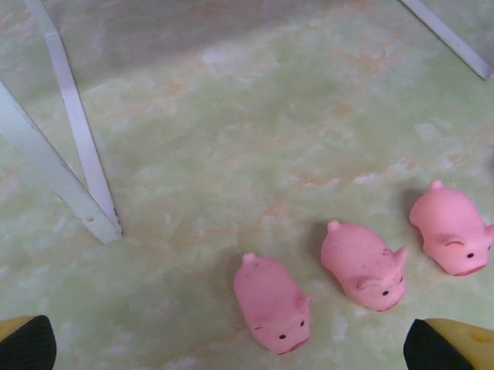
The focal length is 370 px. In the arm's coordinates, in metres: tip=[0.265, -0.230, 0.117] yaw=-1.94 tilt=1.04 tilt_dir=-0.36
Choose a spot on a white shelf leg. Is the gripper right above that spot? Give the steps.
White shelf leg: at (21, 132)
Where the gripper would land: (236, 360)
Error right in the picture: about -0.075 m
Error up in the picture: about 0.063 m
Picture right, in the arm's axes = (cos(yaw), sin(yaw)) = (cos(-1.94), sin(-1.94)) = (-0.361, -0.933)
Picture up, in the arm's axes = (-sin(yaw), cos(yaw)) = (0.933, -0.361)
Move = error right * picture right + error up * picture up = -0.075 * (-0.361, -0.933) + 0.063 * (0.933, -0.361) = (0.086, 0.047) m
New position = tip + move = (0.265, -0.230) + (0.086, 0.047) = (0.351, -0.183) m
Length of the move = sqrt(0.086^2 + 0.047^2) = 0.098 m
Lined up (within 0.02 m)? 0.098 >= 0.02, so no
